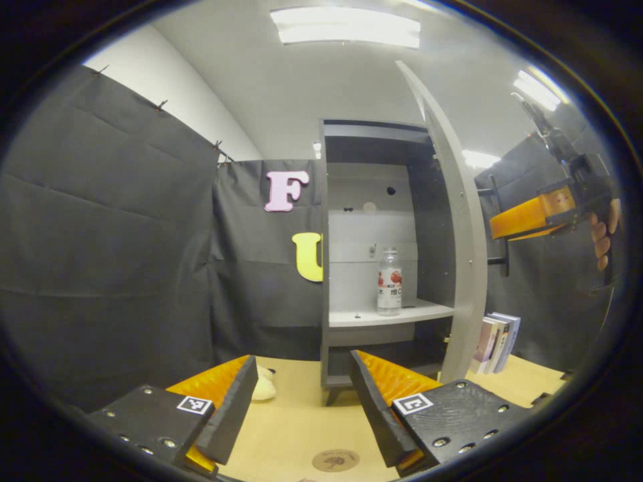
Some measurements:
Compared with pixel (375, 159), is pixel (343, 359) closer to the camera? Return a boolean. true
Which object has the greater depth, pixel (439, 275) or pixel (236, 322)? pixel (236, 322)
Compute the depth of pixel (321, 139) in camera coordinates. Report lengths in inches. 23.1 in
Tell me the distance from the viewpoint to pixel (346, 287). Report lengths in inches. 31.8 in
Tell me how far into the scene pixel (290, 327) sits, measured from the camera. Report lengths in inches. 48.1 in
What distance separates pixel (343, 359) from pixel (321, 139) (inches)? 33.2 in
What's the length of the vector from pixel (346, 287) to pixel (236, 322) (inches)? 33.7 in
